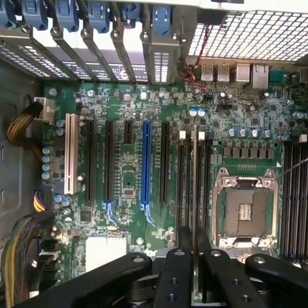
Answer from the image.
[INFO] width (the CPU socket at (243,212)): 7.7 centimeters
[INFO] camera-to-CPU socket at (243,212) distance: 29.3 centimeters
